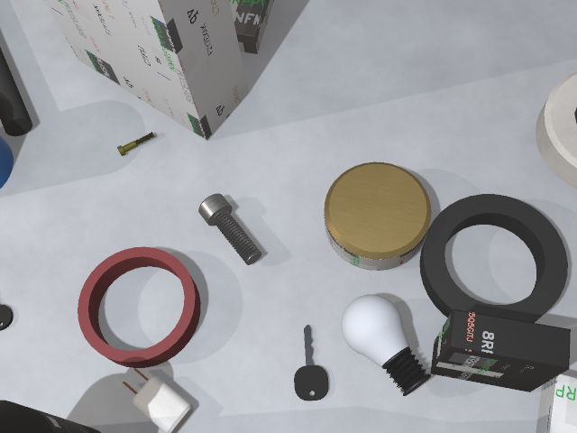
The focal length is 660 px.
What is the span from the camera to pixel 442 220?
1.728 ft

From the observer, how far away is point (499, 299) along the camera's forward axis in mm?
522

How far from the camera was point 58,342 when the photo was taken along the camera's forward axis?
532 mm

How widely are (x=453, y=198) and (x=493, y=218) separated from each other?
0.040 m

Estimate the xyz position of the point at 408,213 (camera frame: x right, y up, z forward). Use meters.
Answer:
(0.095, 0.002, 0.519)

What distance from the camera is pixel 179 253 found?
0.556 m

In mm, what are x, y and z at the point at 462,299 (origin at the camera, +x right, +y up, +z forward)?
(132, -63, 500)

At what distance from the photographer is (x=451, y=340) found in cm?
42.0

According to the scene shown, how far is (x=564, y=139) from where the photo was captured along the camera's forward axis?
536 mm

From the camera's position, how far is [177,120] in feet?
1.980

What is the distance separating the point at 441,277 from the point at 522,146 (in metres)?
0.154

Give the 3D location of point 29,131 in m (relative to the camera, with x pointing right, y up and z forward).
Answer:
(-0.241, 0.079, 0.613)

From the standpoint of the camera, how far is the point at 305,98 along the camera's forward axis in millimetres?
610

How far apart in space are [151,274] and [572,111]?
0.375 meters

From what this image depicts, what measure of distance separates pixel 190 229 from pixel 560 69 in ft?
1.198

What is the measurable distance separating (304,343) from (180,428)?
4.46 inches

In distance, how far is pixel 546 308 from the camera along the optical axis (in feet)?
1.616
